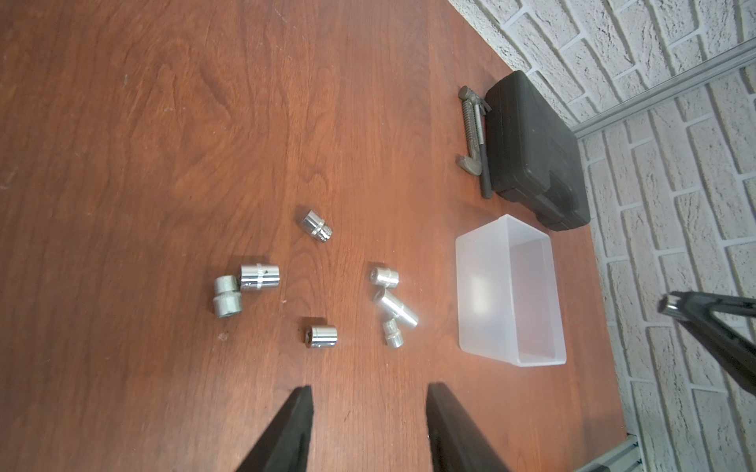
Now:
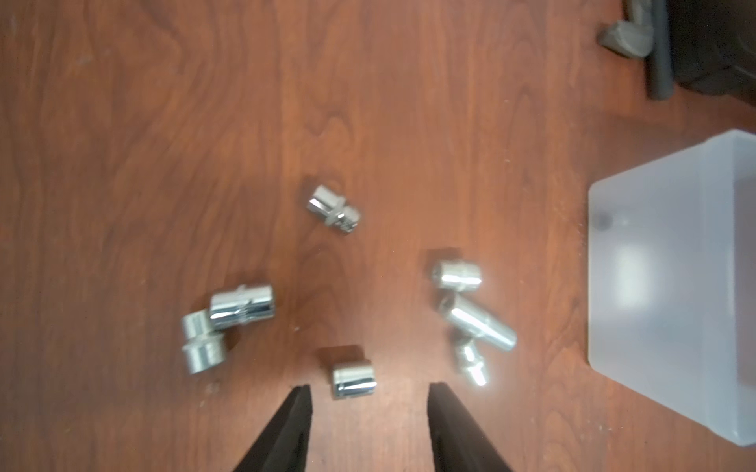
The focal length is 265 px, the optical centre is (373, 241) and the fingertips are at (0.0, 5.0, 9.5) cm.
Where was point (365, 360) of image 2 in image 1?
[331, 325]
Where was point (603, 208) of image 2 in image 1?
[462, 252]
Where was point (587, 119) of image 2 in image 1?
[452, 202]
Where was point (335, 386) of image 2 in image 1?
[310, 340]
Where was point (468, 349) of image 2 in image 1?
[390, 324]
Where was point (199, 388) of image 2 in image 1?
[213, 336]
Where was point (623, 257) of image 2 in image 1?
[474, 282]
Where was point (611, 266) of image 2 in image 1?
[468, 286]
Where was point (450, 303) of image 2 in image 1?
[381, 294]
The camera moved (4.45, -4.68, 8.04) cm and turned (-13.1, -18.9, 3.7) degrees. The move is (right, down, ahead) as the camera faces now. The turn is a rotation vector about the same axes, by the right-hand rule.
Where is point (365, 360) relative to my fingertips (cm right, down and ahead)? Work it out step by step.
In image 1: (331, 325)
Lens distortion: small
Corrected for the turn = (331, 325) rotated by (13.1, 18.9, -3.7) degrees = (423, 261)
Parallax in y = 261 - 360 = -99 px
Pixels from centre = 261 - 241 = 20 px
Depth = (focal length × move down - pixels from centre × move ahead) / parallax = (265 × (-4.68) - 20 × 8.04) / (-99) = (-1240.2 - 160.8) / (-99) = -1401 / (-99) = 14.2 cm
Right of the camera ≈ -0.4 cm
Down from the camera ≈ 6.0 cm
Offset = (right, down, depth) - fingertips = (-0.4, 6.0, 14.2) - (0.0, 5.0, 9.5) = (-0.4, 1.0, 4.7) cm
Between the fingers? no
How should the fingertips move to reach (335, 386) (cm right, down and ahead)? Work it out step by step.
In image 1: (310, 340)
Lens distortion: small
Corrected for the turn = (310, 340) rotated by (13.1, 18.9, -3.7) degrees = (404, 275)
Parallax in y = 275 - 386 = -111 px
Pixels from centre = 275 - 241 = 34 px
Depth = (focal length × move down - pixels from centre × move ahead) / parallax = (265 × (-4.68) - 34 × 8.04) / (-111) = (-1240.2 - 273.36) / (-111) = -1513.56 / (-111) = 13.6 cm
Right of the camera ≈ -1.9 cm
Down from the camera ≈ 7.0 cm
Offset = (right, down, depth) - fingertips = (-1.9, 7.0, 13.6) - (0.0, 5.0, 9.5) = (-1.9, 2.0, 4.1) cm
Between the fingers? no
